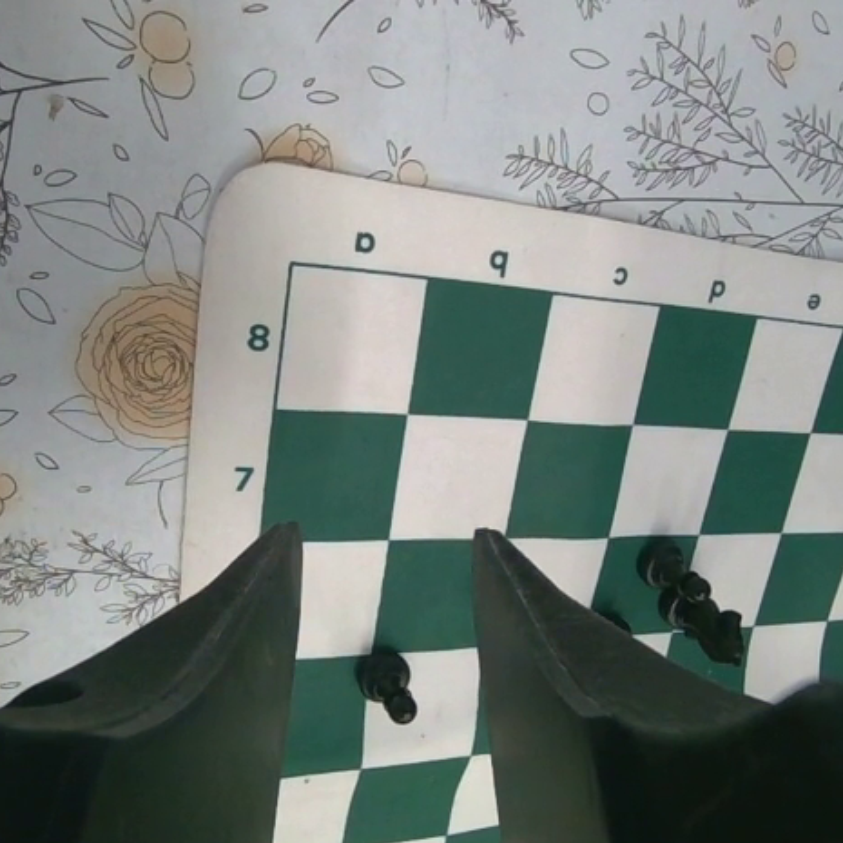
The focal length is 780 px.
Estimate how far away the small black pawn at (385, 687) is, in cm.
22.8
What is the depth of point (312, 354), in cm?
19.8
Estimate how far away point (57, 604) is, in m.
0.197
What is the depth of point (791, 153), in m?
0.229
